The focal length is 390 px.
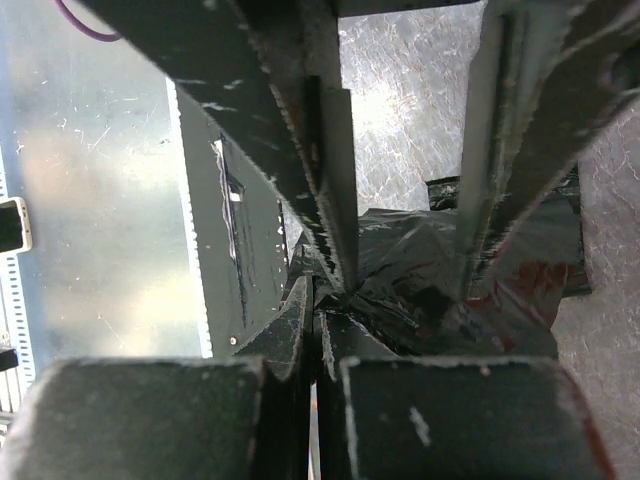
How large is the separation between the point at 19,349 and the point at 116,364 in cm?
74.1

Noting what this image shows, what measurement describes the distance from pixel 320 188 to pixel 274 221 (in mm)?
334

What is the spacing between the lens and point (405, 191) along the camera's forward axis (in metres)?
0.356

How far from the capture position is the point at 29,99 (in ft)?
1.799

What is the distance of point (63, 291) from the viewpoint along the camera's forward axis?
1.828 ft

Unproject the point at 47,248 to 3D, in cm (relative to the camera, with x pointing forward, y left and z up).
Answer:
(56.3, 39.3, -1.0)

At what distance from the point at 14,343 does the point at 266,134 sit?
73.3 cm

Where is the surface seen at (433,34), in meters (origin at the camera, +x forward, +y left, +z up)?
(0.334, -0.099, 0.178)

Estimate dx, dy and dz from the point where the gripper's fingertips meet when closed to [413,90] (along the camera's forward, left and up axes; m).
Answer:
(0.195, -0.086, 0.151)

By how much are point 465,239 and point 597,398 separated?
0.309m

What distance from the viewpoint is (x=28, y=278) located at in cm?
58.7

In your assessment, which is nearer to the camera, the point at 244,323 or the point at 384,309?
the point at 384,309

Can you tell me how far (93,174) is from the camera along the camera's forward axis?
1.679ft

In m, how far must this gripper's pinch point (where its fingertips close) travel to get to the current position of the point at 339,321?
0.049

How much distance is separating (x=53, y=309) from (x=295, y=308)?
60.2cm

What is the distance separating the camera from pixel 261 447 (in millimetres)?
37

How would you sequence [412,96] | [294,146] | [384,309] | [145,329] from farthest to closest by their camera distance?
[145,329] → [412,96] → [384,309] → [294,146]

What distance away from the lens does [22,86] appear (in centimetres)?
55.2

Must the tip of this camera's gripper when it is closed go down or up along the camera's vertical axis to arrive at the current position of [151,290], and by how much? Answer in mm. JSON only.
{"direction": "down", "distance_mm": 44}

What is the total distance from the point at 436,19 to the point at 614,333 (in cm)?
29.3

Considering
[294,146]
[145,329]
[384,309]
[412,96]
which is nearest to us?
[294,146]

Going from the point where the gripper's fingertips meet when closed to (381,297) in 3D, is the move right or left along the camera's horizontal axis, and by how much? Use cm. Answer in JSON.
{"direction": "right", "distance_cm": 2.2}

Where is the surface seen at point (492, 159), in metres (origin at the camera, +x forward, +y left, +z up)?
(0.071, -0.032, 0.015)

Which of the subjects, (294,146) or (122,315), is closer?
(294,146)

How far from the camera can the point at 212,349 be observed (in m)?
0.459

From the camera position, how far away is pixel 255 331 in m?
0.434
